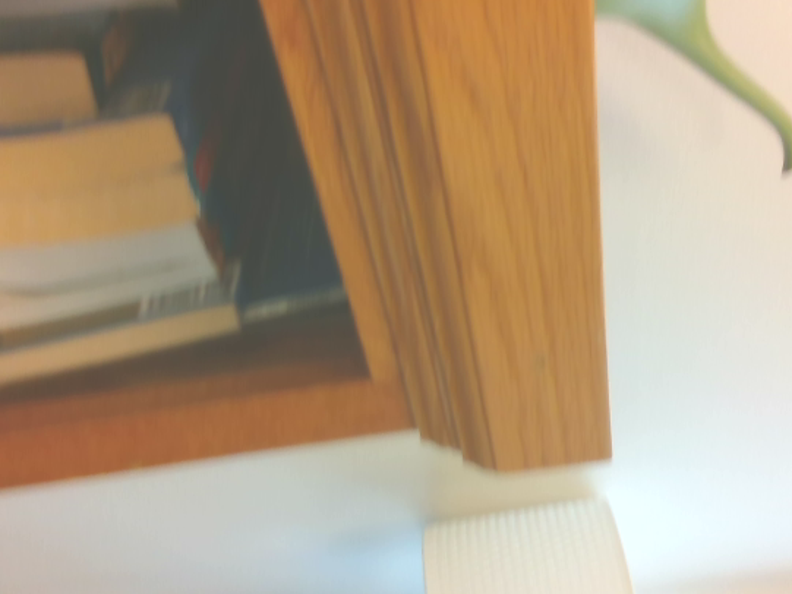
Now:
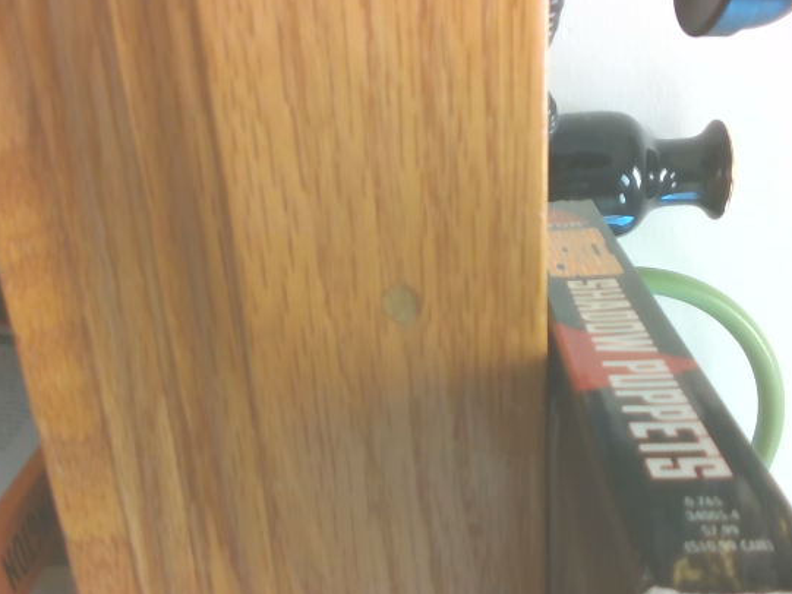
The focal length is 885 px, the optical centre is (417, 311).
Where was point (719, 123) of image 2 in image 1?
out of view
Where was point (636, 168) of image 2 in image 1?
out of view
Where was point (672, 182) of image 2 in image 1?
out of view
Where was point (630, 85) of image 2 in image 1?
out of view
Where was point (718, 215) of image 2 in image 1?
out of view
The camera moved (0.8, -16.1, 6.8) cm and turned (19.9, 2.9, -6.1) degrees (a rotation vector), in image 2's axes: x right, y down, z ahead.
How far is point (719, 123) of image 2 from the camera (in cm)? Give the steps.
Same point in image 1: out of view, so can't triangulate
Depth by eye: about 52.6 cm
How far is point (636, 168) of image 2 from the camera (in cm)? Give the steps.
Same point in image 1: out of view, so can't triangulate
Depth by eye: about 51.5 cm
